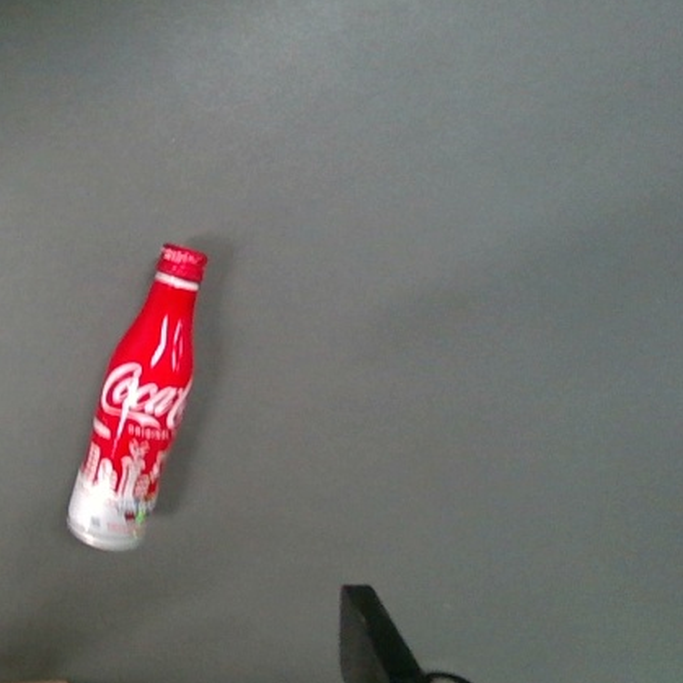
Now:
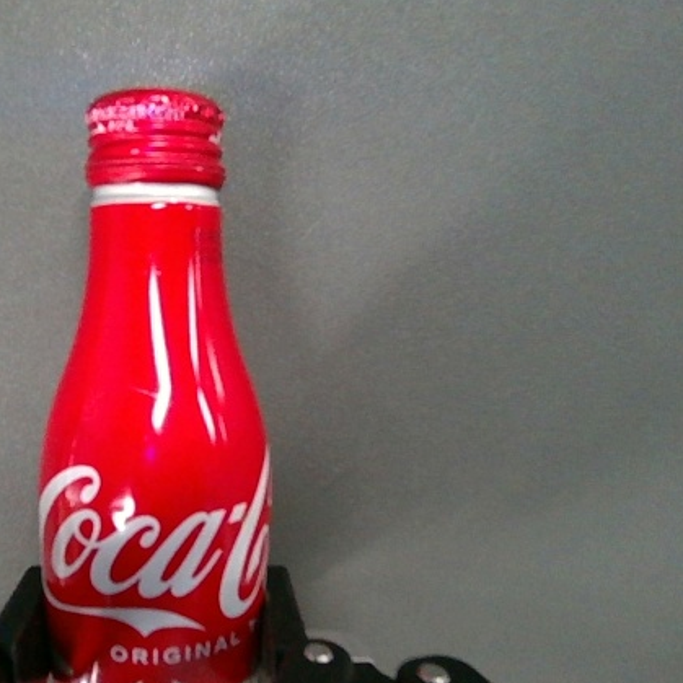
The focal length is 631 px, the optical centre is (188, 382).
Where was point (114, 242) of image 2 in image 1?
[158, 293]
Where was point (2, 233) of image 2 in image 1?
[111, 261]
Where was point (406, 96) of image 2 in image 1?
[280, 253]
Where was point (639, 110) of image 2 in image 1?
[369, 282]
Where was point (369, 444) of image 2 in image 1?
[231, 383]
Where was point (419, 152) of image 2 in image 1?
[280, 275]
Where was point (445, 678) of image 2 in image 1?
on the gripper
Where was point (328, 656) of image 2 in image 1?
on the gripper
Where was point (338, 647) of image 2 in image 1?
on the gripper
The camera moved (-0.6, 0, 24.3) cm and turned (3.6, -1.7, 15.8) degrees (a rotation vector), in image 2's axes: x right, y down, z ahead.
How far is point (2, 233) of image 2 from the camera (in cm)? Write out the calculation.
Same point in image 1: (111, 261)
Lens distortion: small
Corrected for the turn = (111, 261) rotated by (-3.6, 1.7, -15.8) degrees = (106, 324)
Disparity in x = 106 - 2 = 104 px
Pixels from centre = 106 - 188 = -82 px
Depth = (focal length * move right - pixels from centre * move ahead) / disparity = (631 * (-0.6) - (-82) * 24.3) / 104 = (-378.6 - (-1992.6)) / 104 = 1614 / 104 = 15.5 cm
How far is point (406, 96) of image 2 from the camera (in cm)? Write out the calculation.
Same point in image 1: (280, 253)
Lens distortion: small
Corrected for the turn = (280, 253) rotated by (-3.6, 1.7, -15.8) degrees = (265, 270)
Disparity in y = 270 - 96 = 174 px
Pixels from centre = 270 - 382 = -112 px
Depth = (focal length * move down - pixels from centre * move ahead) / disparity = (631 * 0 - (-112) * 24.3) / 174 = (0 - (-2721.6)) / 174 = 2721.6 / 174 = 15.6 cm
